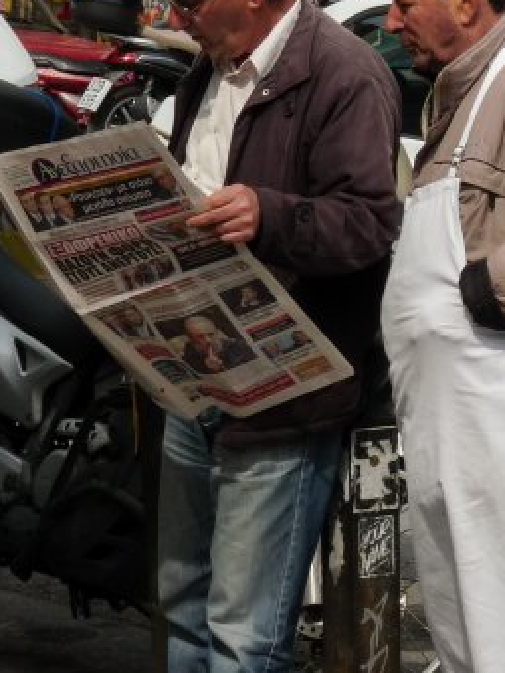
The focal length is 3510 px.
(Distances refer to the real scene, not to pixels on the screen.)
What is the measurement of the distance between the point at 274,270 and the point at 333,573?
23.6 inches

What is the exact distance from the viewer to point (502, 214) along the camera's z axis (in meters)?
6.02

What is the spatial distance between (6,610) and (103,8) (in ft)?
14.6

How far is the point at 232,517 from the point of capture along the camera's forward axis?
6.50 metres

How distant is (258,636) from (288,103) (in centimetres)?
99

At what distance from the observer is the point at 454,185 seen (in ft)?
19.8

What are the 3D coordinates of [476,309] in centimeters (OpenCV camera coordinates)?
(37, -4, 588)

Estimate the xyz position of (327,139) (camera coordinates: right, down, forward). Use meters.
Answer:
(0.14, -0.36, 6.38)

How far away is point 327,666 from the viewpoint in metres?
6.58

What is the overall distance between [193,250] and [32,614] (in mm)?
4093

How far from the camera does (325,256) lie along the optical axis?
20.4 feet

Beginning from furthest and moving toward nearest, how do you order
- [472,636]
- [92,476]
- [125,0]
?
[125,0], [92,476], [472,636]

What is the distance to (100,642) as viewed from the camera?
9671mm

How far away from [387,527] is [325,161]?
0.72m

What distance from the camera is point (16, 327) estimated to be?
876 centimetres

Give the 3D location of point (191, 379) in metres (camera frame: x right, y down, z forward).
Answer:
(-0.11, 0.08, 6.43)

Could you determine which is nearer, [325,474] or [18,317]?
[325,474]

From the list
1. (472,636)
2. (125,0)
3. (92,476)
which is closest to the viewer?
(472,636)

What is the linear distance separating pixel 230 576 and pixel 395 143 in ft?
2.83

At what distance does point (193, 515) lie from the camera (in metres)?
6.81

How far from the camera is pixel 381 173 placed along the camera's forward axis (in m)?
6.37

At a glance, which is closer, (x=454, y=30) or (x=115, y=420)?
(x=454, y=30)

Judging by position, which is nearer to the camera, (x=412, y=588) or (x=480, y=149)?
(x=480, y=149)
